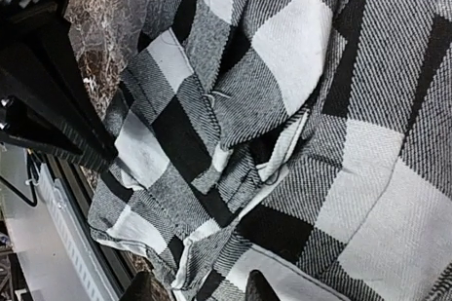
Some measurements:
1. left or right of the jaws: the cloth at (311, 119)
Right.
2. For the cloth at (311, 119), give the up-or-down offset from the gripper's boresight in the wrist image. (Unit: cm) Roughly is fine.
Up: 4 centimetres.
3. Checking: how far is the cloth at (311, 119) from my camera right now (cm)? Roughly is fine.
11 centimetres.
